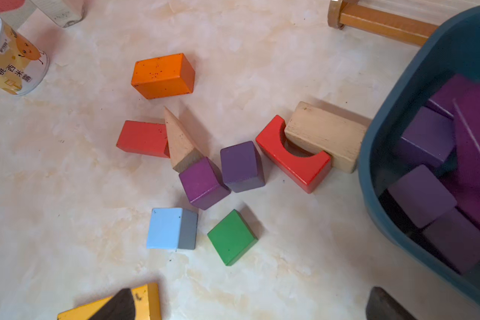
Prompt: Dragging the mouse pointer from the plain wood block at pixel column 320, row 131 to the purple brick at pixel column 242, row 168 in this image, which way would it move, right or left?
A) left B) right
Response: A) left

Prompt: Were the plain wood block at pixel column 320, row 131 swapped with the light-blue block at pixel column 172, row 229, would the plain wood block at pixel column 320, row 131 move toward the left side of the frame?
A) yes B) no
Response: A) yes

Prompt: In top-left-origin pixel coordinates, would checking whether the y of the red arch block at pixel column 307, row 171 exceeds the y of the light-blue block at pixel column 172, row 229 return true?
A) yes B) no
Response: B) no

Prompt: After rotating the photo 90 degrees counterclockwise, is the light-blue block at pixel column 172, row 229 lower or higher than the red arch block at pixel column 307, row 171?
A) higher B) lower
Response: B) lower

